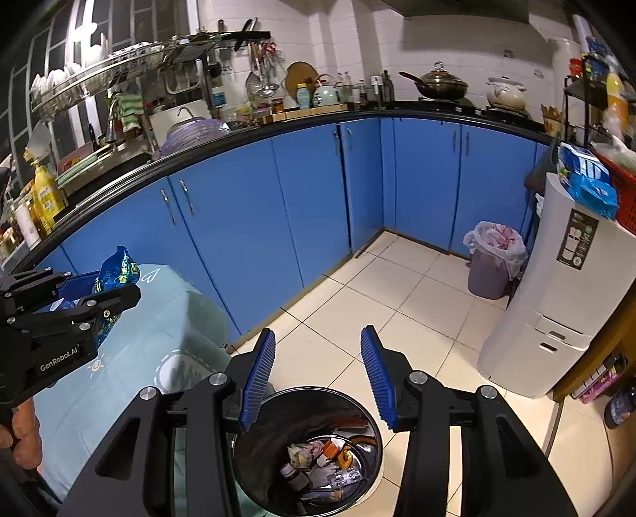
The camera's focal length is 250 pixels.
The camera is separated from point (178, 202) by 0.60 meters.
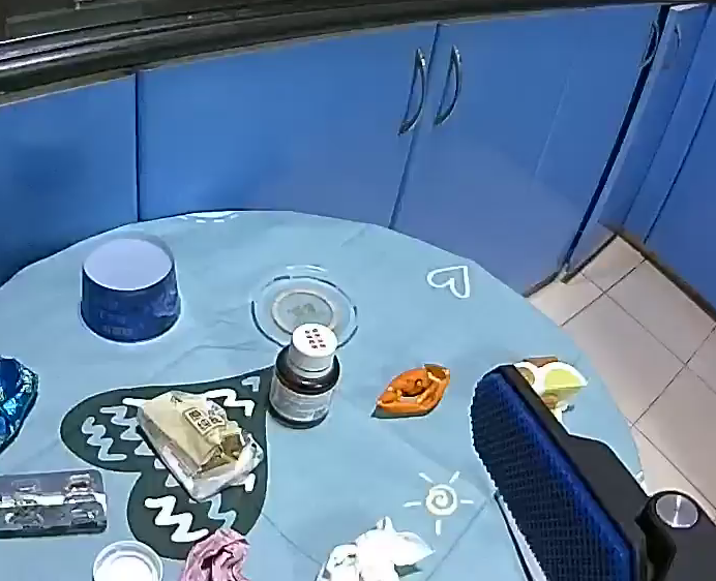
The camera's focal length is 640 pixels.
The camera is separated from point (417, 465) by 0.44 meters.
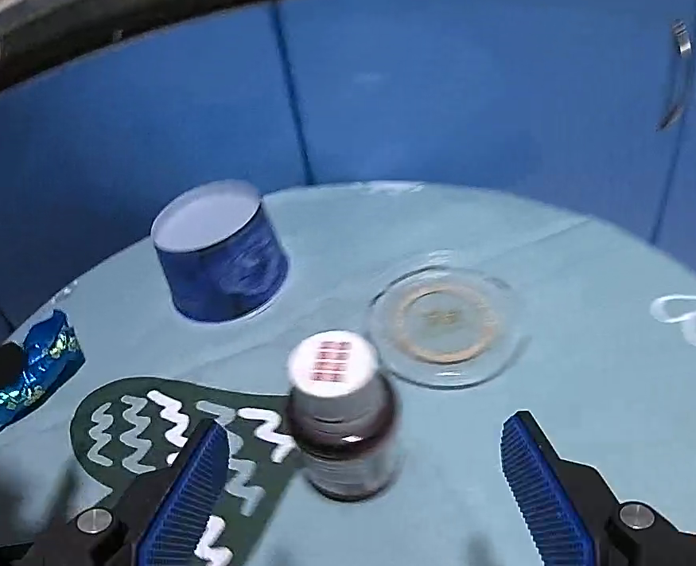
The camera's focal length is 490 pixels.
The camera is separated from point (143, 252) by 0.35 meters.
